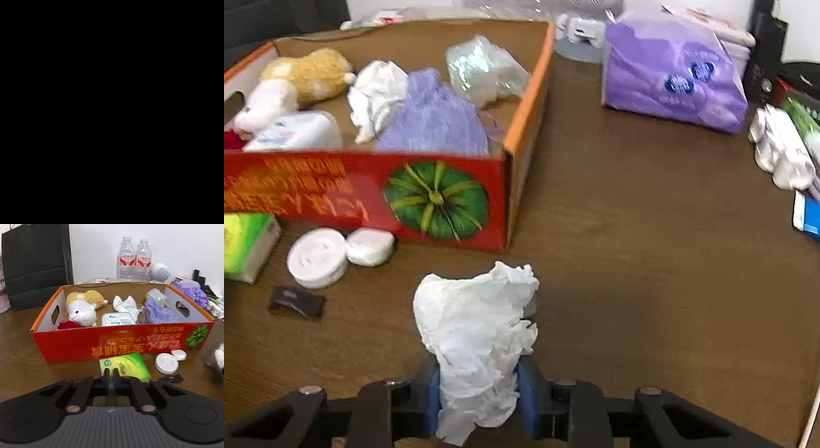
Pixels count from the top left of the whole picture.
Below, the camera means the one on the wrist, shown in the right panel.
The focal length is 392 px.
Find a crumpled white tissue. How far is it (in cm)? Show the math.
Position in the image: (475, 314)
Edges: (472, 277), (498, 426)
Span in pixels = √((498 - 472)² + (426 - 277)²) = 151 px
Real span ≈ 5.3 cm
Depth = focal length · real span / span in pixels = 392 · 5.3 / 151 = 13.8 cm
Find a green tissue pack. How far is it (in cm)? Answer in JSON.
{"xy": [239, 241], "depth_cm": 22.5}
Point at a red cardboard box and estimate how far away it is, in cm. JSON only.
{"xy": [296, 188], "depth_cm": 21.7}
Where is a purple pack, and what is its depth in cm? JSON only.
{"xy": [674, 77], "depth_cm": 27.4}
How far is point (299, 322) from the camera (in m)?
0.21
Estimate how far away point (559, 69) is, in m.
0.38
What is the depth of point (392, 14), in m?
0.39
